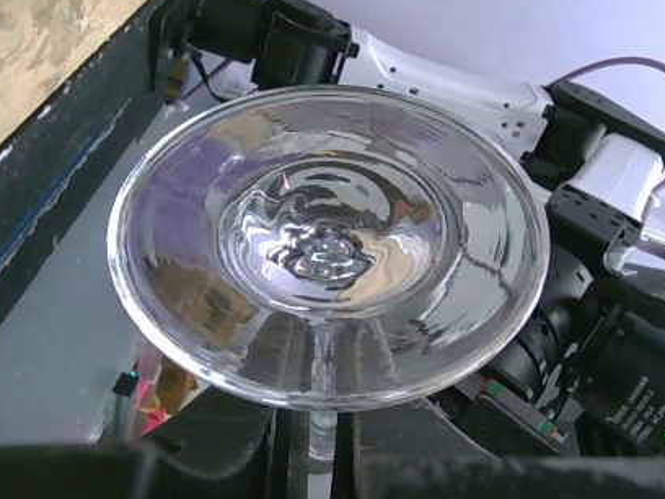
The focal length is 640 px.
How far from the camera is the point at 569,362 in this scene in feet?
1.019

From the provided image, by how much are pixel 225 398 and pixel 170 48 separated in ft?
1.591

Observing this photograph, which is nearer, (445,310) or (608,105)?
(445,310)

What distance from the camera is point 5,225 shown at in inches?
13.67

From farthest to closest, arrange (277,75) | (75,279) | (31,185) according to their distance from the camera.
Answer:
1. (277,75)
2. (75,279)
3. (31,185)

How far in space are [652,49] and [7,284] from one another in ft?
2.678

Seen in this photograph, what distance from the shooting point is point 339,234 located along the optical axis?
11.0cm

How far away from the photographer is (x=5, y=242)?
1.162 feet

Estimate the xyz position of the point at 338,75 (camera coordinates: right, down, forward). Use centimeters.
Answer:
(0.5, -15.5, 56.0)

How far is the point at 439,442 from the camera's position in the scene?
0.239 ft

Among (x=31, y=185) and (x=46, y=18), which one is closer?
(x=46, y=18)

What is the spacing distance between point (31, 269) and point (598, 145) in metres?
0.443

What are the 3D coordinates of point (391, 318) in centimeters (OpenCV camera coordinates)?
(0.9, 1.0, 9.8)

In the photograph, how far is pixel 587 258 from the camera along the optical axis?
0.342m

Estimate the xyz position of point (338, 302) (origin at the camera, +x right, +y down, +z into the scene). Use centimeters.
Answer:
(0.1, 0.8, 10.0)

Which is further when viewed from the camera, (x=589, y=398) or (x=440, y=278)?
(x=589, y=398)

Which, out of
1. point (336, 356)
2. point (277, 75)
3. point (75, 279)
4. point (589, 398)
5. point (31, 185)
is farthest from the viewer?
point (277, 75)

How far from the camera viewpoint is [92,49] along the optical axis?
39.4cm

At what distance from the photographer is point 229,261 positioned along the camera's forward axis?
0.104 m

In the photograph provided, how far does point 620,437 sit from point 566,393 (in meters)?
0.030

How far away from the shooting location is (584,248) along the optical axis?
0.342 m

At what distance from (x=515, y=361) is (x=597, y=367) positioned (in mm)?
47

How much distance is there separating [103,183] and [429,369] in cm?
44.3
